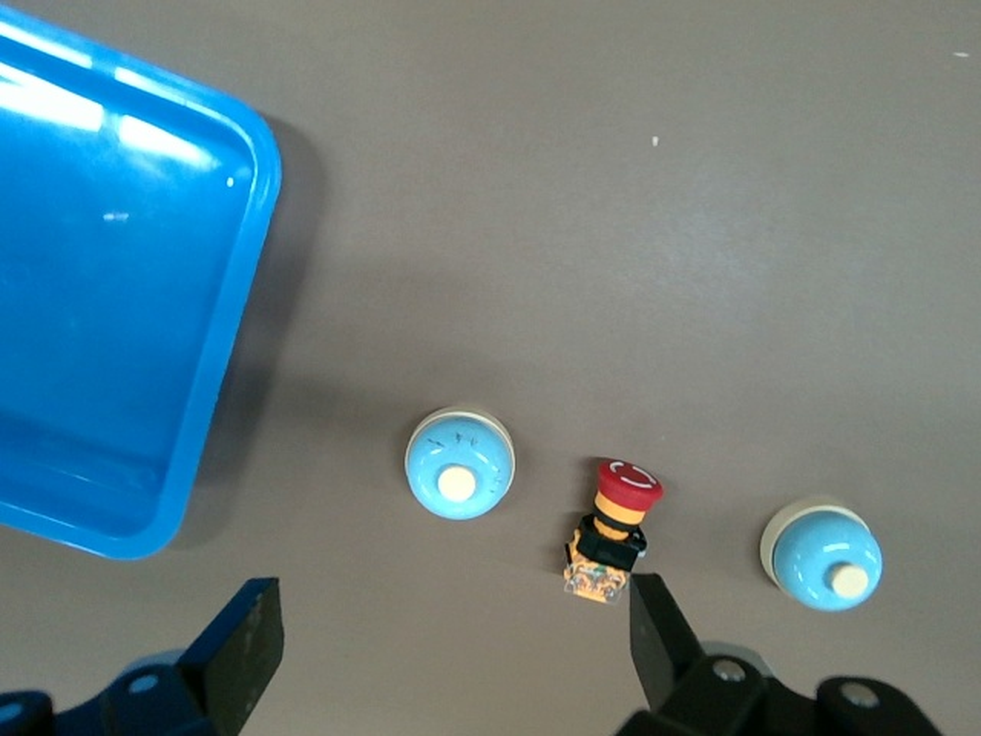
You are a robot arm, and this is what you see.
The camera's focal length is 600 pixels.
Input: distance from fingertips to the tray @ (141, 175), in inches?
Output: 11.6 inches from the fingertips.
